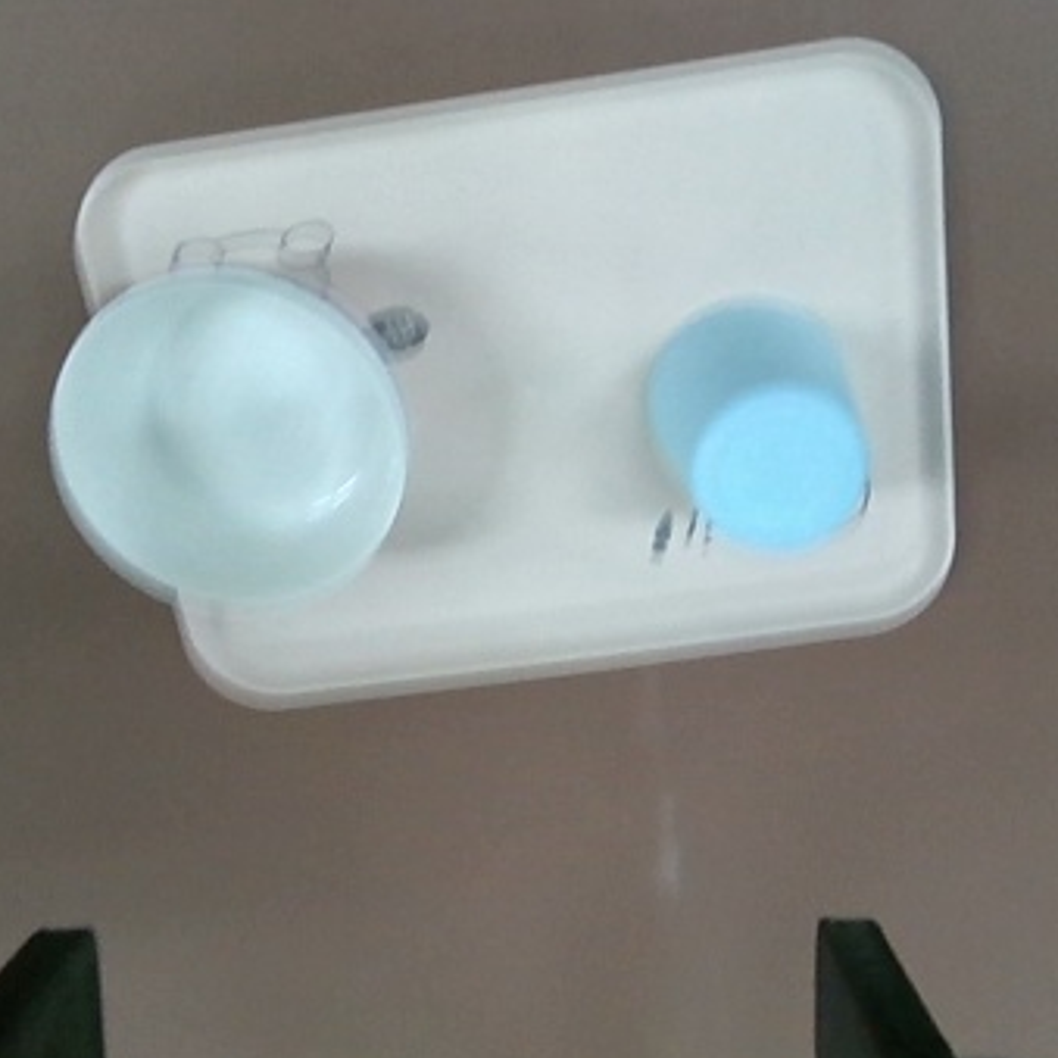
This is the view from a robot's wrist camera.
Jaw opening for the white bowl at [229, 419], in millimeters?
120 millimeters
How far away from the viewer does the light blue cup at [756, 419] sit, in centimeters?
36.5 centimeters
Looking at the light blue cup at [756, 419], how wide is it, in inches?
2.4 inches
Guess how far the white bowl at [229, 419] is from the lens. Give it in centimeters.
44.4 centimeters
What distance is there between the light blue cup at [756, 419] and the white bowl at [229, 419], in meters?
0.196 meters
